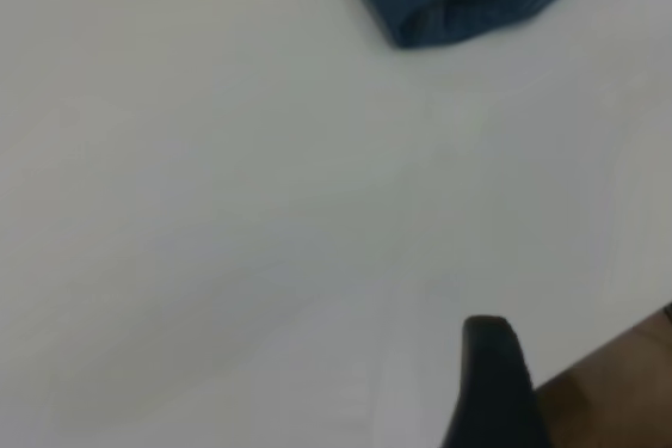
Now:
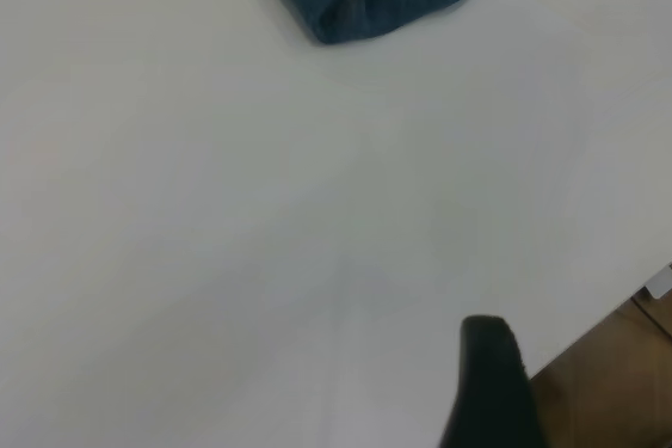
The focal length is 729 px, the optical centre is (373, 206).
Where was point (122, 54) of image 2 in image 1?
[218, 44]
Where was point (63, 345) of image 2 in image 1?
[152, 300]
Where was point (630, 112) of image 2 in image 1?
out of view
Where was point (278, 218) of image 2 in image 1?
[348, 204]
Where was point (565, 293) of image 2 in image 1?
[606, 297]
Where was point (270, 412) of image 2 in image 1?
[328, 377]
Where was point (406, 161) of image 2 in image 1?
[468, 163]
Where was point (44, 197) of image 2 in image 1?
[143, 168]
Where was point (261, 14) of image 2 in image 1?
[346, 17]
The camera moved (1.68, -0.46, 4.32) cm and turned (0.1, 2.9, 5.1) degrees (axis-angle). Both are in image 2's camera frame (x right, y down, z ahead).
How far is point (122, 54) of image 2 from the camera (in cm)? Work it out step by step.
Match in image 1: (218, 44)
Lens distortion: small
With the camera's turn undone = (218, 44) rotated by (-0.1, -2.9, -5.1) degrees = (165, 60)
Shift in x = 165 - 122 = 43 px
Pixels from centre = 165 - 373 = -208 px
Depth = (focal length × move right - pixels from centre × move ahead) / shift = (729 × 1.68 - (-208) × 4.32) / 43 = (1224.72 - (-898.56)) / 43 = 2123.28 / 43 = 49.4 cm
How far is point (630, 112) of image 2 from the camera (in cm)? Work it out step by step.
Match in image 1: out of view, so can't triangulate
Depth ≈ 50.0 cm
